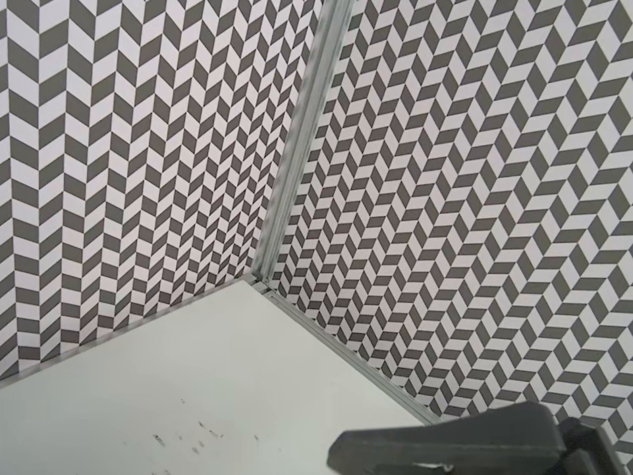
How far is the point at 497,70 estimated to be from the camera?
0.590m

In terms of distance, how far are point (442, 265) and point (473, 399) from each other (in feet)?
0.701

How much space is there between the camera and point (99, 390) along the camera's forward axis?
51.1 centimetres

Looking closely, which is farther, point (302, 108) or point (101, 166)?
point (302, 108)

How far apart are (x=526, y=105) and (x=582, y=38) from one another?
85 mm

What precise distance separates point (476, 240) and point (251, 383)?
37.3 centimetres

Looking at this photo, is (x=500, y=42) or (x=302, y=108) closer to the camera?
(x=500, y=42)

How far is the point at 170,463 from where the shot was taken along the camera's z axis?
475mm

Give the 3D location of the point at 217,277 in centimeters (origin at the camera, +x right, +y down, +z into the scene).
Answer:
(-17.5, 6.5, 75.7)

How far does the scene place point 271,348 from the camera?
0.698m

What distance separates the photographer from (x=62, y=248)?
1.534ft

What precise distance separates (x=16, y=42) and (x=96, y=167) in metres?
0.144

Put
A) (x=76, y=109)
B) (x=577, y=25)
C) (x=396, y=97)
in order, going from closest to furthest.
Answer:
(x=76, y=109), (x=577, y=25), (x=396, y=97)

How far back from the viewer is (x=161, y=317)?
650 mm

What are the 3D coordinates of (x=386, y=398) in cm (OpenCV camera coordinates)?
(10.5, 23.4, 70.4)

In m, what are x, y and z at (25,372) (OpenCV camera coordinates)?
(-0.355, 0.154, 0.504)

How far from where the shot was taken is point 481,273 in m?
0.672

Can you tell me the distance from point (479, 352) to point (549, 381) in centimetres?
9.4

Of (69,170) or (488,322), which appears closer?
(69,170)

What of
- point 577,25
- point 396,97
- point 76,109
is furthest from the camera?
point 396,97

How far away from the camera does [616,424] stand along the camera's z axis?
0.647 m

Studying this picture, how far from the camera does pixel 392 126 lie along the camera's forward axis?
0.672 metres

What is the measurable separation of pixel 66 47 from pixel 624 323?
2.301 ft
